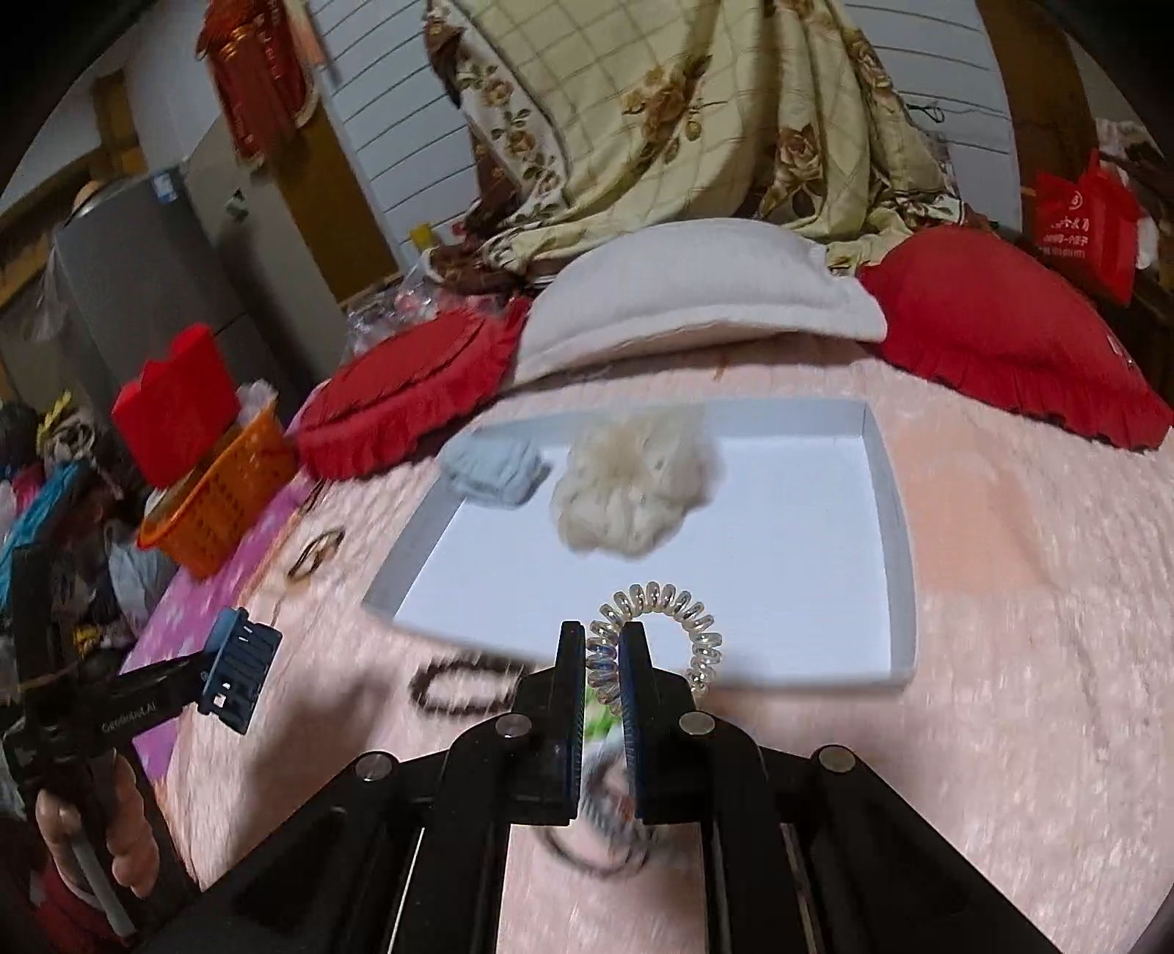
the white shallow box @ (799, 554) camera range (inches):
10
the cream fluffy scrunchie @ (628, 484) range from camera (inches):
11
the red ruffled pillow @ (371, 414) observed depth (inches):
18
